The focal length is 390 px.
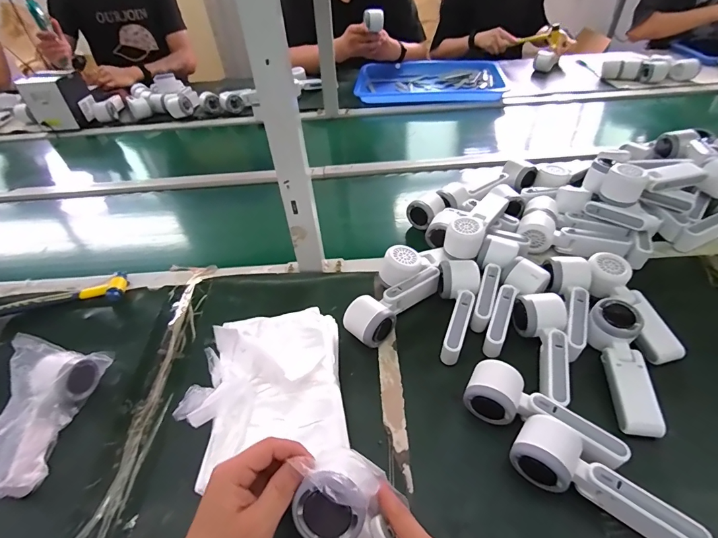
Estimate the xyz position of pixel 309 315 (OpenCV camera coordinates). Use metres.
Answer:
(-0.067, 0.062, 0.518)

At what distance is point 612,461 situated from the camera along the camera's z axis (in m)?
0.398

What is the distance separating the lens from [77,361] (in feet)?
1.647

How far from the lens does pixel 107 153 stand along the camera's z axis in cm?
129.9

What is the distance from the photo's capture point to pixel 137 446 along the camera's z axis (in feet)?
1.525

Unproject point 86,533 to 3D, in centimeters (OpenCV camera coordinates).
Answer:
(-28.3, 27.6, 40.3)

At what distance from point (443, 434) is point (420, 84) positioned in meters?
1.150

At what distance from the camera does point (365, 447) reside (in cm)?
45.1

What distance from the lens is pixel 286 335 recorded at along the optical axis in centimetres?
50.6

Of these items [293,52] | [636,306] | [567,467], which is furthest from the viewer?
[293,52]

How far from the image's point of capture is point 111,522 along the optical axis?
0.407 meters

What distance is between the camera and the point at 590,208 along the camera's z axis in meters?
0.661

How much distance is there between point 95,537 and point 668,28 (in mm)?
2035

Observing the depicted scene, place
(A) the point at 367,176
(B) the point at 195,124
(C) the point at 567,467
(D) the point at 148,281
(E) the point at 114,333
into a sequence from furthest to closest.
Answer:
(B) the point at 195,124, (A) the point at 367,176, (D) the point at 148,281, (E) the point at 114,333, (C) the point at 567,467

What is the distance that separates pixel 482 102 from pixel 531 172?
0.488 m

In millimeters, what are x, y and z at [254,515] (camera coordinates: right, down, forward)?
(-78, 183, 288)

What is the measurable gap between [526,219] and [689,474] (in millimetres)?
394

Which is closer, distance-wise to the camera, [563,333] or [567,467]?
[567,467]

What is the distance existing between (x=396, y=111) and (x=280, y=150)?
2.647 ft

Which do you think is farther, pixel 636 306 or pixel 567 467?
pixel 636 306

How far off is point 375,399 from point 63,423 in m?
0.386

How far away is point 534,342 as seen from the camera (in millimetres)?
528

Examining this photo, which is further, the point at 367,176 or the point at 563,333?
the point at 367,176
